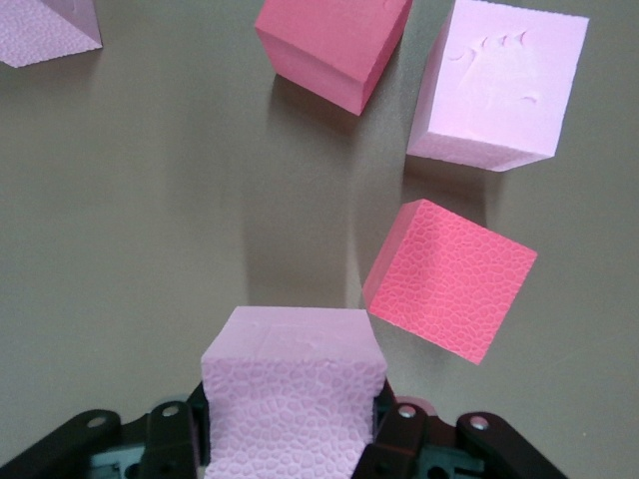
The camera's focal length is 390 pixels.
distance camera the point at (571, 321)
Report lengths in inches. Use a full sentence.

The depth of the point at (571, 321) is 9.4 inches.

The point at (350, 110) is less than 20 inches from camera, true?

yep

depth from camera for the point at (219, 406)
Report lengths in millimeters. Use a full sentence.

The point at (219, 406) is at a depth of 126 millimeters.

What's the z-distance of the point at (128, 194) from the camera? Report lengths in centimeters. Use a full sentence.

The point at (128, 194) sits 24.9 centimeters from the camera.

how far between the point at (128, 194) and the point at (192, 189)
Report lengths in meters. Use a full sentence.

The point at (192, 189) lies at a distance from the point at (128, 194) of about 0.043 meters.

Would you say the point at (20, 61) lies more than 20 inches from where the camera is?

nope

